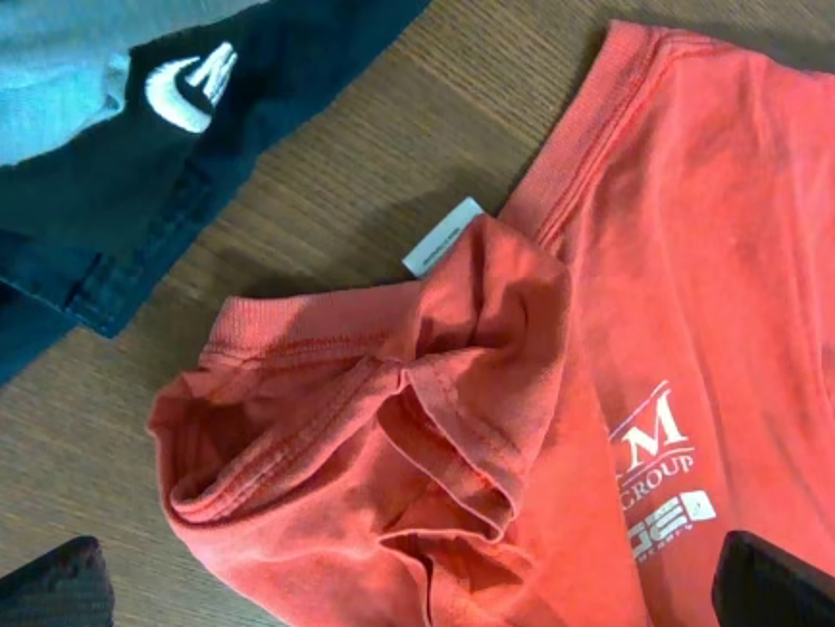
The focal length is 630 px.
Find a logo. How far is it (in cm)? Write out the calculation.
Position in the image: (208, 77)
Endpoints: (159, 65), (223, 94)
Apparent span = √((223 - 159)² + (94 - 65)²) = 70 px
Physical span ≈ 1.6 cm
Distance = focal length · physical span / apparent span = 630 · 1.6 / 70 = 14.4 cm
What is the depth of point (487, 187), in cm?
21.9
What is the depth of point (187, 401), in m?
0.192
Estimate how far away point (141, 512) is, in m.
0.202
